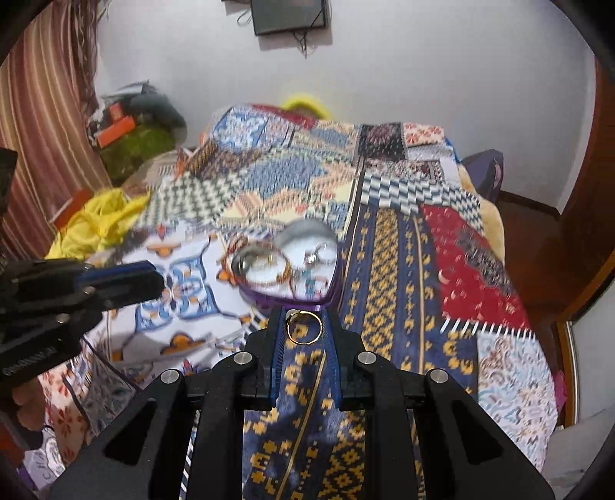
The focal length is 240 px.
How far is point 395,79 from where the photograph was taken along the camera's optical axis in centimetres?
94.2

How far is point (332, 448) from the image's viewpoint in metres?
0.113

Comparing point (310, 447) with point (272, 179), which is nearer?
point (310, 447)

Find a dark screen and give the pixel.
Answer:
[288, 15]

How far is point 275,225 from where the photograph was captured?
0.279m

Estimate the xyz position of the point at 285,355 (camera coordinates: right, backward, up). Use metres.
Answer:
(-0.011, -0.170, -0.077)

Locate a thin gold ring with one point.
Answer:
(305,327)

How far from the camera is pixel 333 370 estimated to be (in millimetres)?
77

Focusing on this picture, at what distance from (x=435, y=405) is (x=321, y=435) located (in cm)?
10.4

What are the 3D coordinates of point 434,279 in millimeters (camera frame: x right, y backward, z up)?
(124, -193, -23)

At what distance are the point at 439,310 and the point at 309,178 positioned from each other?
0.241 metres

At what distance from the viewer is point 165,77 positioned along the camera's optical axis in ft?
3.731

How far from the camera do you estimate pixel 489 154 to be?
90.0 cm

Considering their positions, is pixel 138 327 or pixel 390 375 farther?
pixel 138 327

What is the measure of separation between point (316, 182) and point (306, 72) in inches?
46.24

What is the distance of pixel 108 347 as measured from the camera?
15.1cm

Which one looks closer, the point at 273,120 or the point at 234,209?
the point at 234,209

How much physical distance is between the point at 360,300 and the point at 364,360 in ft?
0.405

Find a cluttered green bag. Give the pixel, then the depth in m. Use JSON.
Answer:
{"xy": [134, 142], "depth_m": 1.158}

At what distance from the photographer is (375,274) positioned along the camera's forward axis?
0.694 feet
